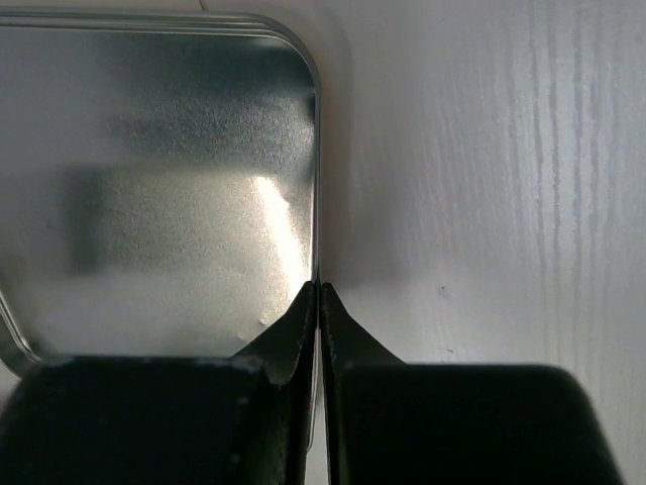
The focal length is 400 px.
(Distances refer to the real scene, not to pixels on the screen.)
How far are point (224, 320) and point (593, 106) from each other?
0.153 metres

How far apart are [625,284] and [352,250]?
3.59 inches

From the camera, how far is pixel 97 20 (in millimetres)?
124

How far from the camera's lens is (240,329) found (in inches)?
6.88

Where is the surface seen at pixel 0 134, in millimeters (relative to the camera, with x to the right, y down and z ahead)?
(-123, -41, 149)

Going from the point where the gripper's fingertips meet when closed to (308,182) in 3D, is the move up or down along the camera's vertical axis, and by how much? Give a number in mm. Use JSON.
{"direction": "up", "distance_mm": 38}

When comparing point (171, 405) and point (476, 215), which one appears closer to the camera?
point (171, 405)

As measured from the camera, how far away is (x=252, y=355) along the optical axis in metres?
0.080

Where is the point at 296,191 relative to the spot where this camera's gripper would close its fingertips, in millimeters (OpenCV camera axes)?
(-7, -35, -12)

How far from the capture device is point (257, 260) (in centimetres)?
15.5

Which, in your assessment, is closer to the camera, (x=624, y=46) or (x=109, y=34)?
(x=624, y=46)

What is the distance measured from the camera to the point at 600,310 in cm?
13.6

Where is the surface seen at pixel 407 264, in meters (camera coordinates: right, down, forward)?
(0.030, 0.008, 0.144)

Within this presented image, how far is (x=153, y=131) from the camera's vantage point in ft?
0.445

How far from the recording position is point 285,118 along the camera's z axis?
0.126 m

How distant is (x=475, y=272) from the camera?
0.139 meters

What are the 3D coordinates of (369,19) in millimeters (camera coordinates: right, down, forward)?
(13, -62, 109)

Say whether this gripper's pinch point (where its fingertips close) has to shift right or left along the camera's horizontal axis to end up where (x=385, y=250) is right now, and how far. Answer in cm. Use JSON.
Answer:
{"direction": "right", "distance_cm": 2.5}

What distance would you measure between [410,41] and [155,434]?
11.2 centimetres

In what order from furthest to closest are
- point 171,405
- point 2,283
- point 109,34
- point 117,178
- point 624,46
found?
point 2,283, point 117,178, point 109,34, point 624,46, point 171,405

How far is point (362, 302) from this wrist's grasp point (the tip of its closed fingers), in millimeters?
21

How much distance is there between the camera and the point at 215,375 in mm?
33

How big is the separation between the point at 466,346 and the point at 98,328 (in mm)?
169

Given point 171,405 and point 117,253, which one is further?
point 117,253

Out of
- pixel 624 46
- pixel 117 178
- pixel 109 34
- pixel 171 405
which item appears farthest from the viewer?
pixel 117 178

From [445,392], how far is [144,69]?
135mm

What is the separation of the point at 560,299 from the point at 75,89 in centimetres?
18.3
